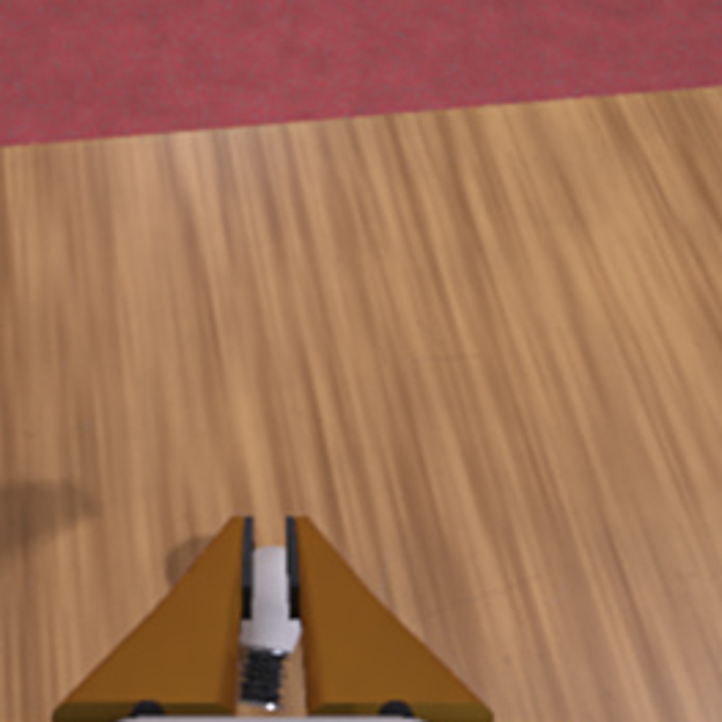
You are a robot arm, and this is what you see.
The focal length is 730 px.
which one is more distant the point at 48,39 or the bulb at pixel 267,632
Farther: the point at 48,39
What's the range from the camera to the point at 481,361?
About 253 mm.
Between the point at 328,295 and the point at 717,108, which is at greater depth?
My answer is the point at 717,108.
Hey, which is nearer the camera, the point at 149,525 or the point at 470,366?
The nearer one is the point at 149,525.
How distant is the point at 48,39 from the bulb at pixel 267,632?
Estimated: 1160 mm.
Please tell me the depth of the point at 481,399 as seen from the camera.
248 mm or so.
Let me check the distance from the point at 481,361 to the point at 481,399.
Close to 14 mm.
